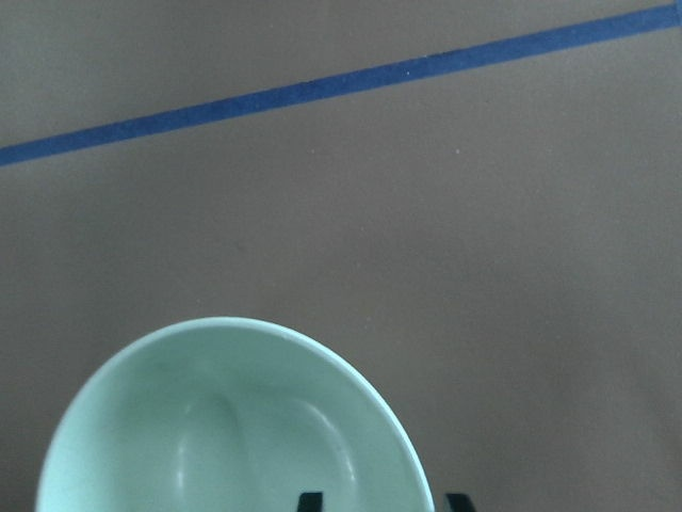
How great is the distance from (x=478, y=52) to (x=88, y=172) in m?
0.194

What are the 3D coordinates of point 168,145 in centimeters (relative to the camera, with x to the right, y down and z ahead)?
(-8.4, -5.3, 23.9)

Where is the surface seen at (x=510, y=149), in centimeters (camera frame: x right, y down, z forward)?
(7.0, -4.3, 20.5)

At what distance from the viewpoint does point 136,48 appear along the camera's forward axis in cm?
24.9

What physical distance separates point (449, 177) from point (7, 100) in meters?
0.235

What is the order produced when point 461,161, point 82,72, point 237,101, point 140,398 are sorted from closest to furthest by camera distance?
point 140,398
point 461,161
point 237,101
point 82,72

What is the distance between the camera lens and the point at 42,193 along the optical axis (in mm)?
251

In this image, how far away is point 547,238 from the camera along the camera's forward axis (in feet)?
0.650

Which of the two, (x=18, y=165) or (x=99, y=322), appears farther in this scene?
(x=18, y=165)

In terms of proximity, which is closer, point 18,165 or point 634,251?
point 634,251

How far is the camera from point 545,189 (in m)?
0.200

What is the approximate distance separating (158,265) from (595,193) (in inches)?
7.61

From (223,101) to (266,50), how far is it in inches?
1.25

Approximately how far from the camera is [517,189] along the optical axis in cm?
20.3

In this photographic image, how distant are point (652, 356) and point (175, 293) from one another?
7.90 inches

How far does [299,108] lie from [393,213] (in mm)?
66

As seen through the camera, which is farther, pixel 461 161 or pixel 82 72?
pixel 82 72

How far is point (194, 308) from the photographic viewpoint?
226 mm

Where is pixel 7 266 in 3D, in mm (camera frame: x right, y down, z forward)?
(-170, 6, 250)

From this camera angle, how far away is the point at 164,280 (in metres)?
0.231

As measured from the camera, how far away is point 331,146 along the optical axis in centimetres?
22.1

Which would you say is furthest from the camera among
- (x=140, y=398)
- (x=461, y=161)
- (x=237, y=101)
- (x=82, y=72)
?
(x=82, y=72)

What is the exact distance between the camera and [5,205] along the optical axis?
0.835 ft
